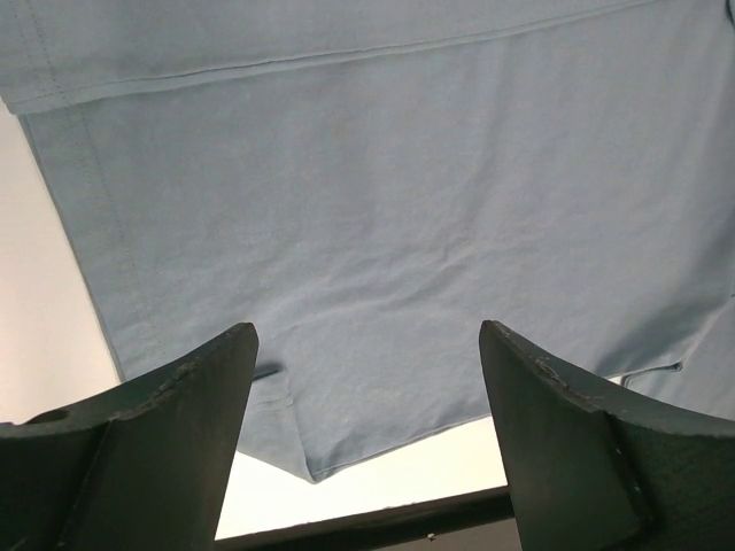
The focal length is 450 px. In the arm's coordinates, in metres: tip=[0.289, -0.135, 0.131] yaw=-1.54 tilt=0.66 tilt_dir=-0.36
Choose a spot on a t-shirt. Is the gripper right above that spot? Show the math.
T-shirt: at (363, 180)
Spot straight below the gripper: (310, 256)
Error right in the image ≈ 0.031 m
Error up in the image ≈ 0.042 m
Image right, in the arm's axes = (cos(yaw), sin(yaw)) = (cos(-1.54), sin(-1.54)) = (0.031, -1.000)
Image up, in the arm's axes = (-sin(yaw), cos(yaw)) = (1.000, 0.031)
Move = error right · image right + error up · image up = 0.031 · (0.031, -1.000) + 0.042 · (1.000, 0.031) = (0.043, -0.030) m
Goal = tip + move = (0.289, -0.135) + (0.043, -0.030) = (0.332, -0.165) m
Length of the move = √(0.043² + (-0.030)²) = 0.052 m
Lined up (within 0.02 m)? 0.052 ≥ 0.02, so no
